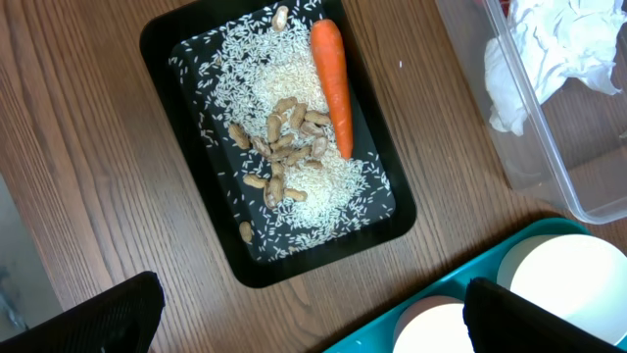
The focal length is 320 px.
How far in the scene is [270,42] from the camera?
0.322 metres

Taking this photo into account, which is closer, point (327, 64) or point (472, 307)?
point (472, 307)

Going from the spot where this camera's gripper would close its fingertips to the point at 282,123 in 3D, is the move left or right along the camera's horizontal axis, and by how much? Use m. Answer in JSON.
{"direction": "left", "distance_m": 0.032}

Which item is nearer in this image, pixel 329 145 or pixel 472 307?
pixel 472 307

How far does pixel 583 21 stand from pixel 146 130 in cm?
42.8

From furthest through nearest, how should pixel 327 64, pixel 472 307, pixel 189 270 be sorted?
pixel 189 270 > pixel 327 64 > pixel 472 307

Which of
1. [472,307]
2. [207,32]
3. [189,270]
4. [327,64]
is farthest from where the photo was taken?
[189,270]

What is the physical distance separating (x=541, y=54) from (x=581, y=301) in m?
0.243

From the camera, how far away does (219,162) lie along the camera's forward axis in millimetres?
333

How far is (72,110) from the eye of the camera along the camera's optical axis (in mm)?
331

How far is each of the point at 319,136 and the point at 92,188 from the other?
0.249m

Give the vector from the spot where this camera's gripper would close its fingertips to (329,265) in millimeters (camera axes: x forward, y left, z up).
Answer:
(249, -17, -61)

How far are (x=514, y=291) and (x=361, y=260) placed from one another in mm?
148

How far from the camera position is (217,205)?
32.1 centimetres

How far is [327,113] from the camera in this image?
1.066 ft

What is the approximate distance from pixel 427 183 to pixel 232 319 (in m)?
0.258

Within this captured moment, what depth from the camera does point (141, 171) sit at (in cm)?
33.6

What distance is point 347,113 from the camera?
311 millimetres

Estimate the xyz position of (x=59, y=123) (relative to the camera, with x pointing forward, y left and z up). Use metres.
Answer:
(0.332, 0.270, 0.057)

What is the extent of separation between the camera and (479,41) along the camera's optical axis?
28.0 centimetres

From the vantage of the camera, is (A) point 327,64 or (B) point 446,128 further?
(B) point 446,128

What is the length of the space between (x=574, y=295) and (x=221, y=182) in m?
0.368

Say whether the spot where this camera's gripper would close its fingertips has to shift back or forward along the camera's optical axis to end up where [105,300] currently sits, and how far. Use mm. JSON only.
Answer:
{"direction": "back", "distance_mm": 23}

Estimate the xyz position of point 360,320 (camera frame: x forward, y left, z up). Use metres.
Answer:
(0.350, -0.050, -0.157)

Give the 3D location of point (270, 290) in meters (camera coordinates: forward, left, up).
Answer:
(0.347, 0.048, -0.124)

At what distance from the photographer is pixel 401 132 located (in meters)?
0.332

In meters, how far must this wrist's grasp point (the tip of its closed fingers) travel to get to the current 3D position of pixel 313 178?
0.236
